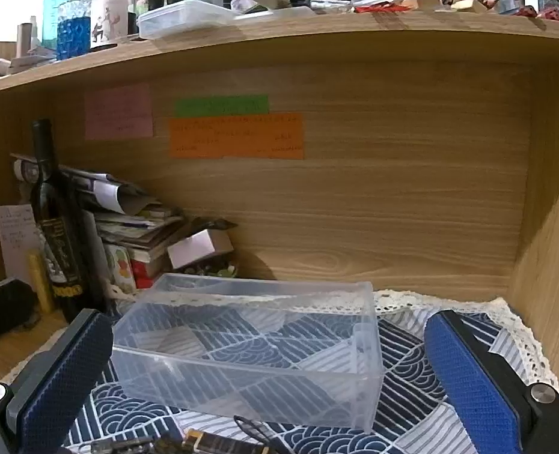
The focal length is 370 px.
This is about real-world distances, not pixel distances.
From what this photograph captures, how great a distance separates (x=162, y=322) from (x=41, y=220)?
0.676 feet

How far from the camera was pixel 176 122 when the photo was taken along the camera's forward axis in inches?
20.28

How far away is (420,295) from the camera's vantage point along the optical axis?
0.464m

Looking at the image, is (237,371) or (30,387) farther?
(237,371)

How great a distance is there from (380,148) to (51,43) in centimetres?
45.7

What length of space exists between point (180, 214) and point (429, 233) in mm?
362

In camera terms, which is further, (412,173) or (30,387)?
(412,173)

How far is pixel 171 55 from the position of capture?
0.299m

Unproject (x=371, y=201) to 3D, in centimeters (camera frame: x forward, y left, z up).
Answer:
(48.1, -12.1, 3.3)

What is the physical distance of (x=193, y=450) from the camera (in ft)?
0.888

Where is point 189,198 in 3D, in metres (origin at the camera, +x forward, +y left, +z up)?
(0.551, 0.135, 0.043)

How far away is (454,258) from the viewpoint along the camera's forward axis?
477 millimetres

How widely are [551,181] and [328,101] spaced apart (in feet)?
0.957

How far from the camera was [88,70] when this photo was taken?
1.056 feet

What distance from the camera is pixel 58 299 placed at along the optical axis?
454 millimetres

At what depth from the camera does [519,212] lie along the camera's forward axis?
429 millimetres

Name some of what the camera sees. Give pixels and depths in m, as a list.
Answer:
- black-gold bar (227, 450): 0.272 m

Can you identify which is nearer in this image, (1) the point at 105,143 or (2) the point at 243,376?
(2) the point at 243,376
